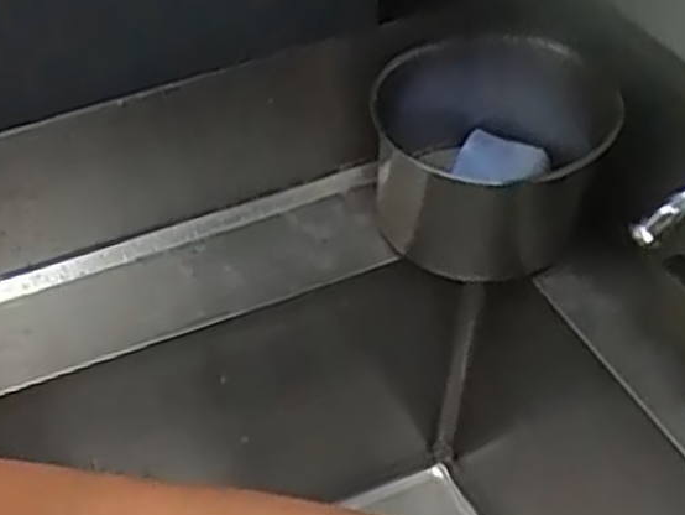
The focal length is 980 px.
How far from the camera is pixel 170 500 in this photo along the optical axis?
0.334 metres

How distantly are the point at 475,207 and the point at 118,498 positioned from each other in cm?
54.4

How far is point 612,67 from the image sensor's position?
35.01 inches

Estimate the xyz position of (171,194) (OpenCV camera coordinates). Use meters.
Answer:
(-0.149, -0.054, 0.851)

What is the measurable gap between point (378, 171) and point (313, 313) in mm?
139

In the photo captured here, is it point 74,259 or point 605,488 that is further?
point 605,488

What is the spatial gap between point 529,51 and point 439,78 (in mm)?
82

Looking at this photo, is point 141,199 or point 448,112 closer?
point 141,199

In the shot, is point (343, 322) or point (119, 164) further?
point (343, 322)

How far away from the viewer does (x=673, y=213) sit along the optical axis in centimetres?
55.2

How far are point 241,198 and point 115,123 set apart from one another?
14.9 centimetres

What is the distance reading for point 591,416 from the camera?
3.573 ft

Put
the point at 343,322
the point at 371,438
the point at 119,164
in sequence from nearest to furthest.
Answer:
the point at 119,164 → the point at 343,322 → the point at 371,438

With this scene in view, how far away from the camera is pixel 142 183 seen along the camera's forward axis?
83.2cm

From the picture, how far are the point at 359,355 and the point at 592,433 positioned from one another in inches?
12.49

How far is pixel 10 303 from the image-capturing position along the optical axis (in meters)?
0.824

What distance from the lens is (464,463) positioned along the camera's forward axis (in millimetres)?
1136

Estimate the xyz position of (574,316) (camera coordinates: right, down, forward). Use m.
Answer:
(0.191, 0.050, 0.840)

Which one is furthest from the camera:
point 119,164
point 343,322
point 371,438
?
point 371,438

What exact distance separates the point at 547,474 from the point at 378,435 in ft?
0.734

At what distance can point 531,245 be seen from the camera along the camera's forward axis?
846 mm

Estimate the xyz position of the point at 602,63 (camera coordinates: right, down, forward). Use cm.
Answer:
(22.0, -16.3, 89.4)

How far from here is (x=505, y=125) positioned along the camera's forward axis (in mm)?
985
